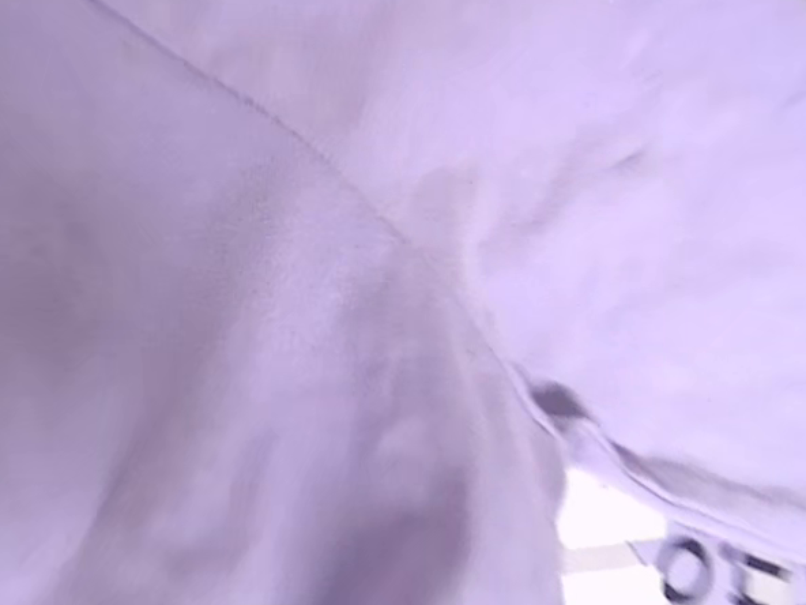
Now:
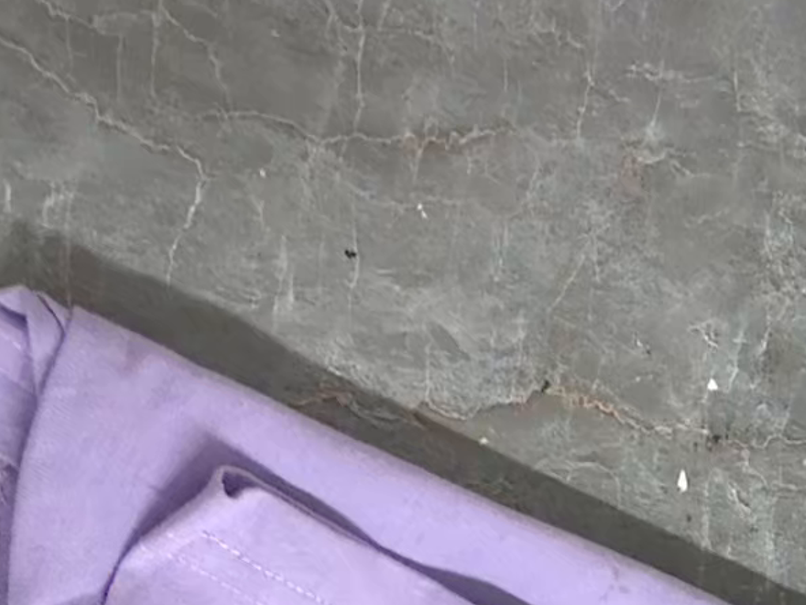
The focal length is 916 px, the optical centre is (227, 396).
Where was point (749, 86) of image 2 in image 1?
out of view
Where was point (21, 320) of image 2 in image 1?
out of view
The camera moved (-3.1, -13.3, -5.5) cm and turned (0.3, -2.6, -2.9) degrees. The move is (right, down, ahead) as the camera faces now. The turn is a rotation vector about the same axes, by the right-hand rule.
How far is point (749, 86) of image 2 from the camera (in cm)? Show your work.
Same point in image 1: out of view, so can't triangulate
Estimated depth ≈ 23.5 cm
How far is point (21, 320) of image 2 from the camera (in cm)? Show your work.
Same point in image 1: out of view, so can't triangulate
Estimated depth ≈ 18.8 cm
